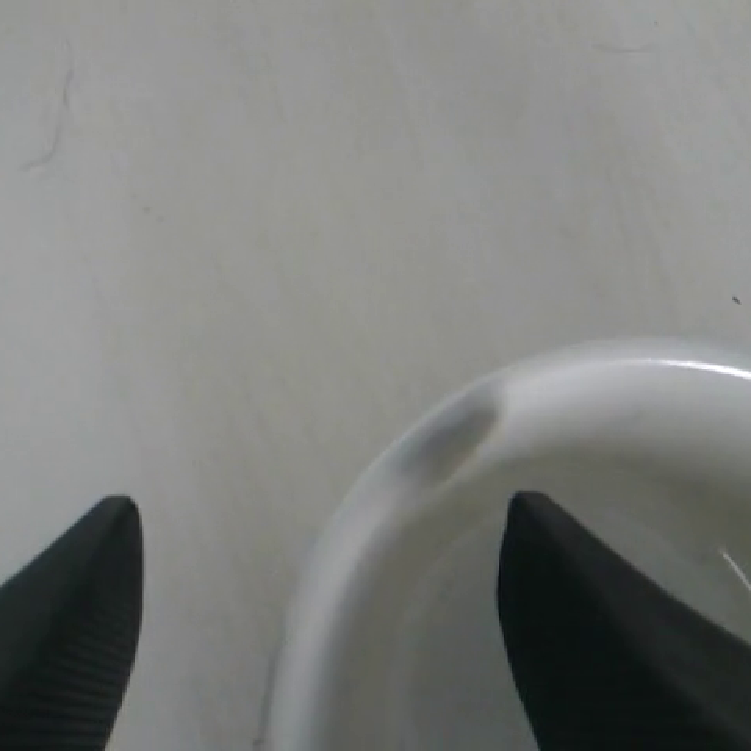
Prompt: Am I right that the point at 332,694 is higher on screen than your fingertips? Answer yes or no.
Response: No

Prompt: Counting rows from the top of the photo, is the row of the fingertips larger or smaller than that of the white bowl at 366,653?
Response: Smaller

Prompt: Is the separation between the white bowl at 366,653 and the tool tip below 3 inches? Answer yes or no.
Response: Yes

